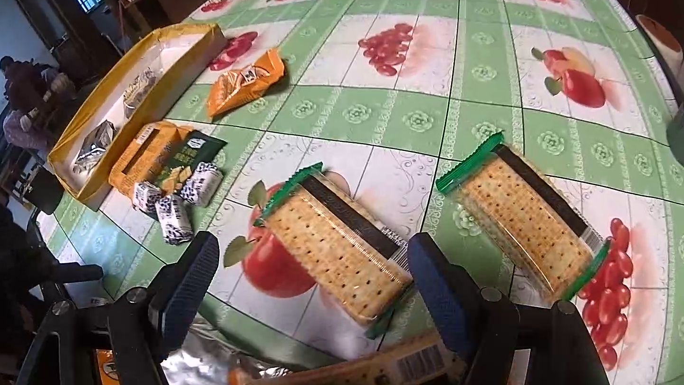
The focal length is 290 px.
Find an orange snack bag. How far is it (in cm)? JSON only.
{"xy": [236, 87], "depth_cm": 27.9}
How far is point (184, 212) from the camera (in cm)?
20.7
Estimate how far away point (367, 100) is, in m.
0.231
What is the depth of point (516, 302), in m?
0.112
